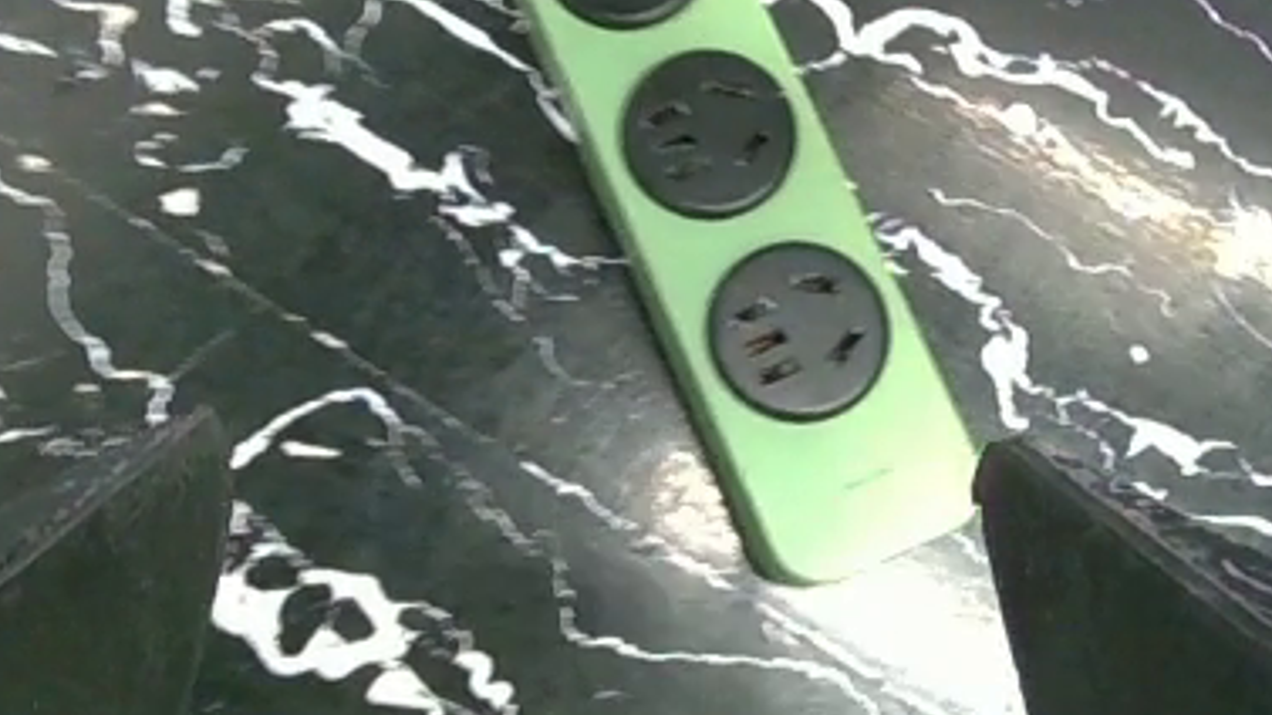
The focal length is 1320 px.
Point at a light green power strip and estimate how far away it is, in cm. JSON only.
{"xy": [845, 456], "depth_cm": 25.8}
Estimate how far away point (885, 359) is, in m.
0.261
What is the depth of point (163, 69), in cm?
30.5
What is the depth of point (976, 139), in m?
0.303
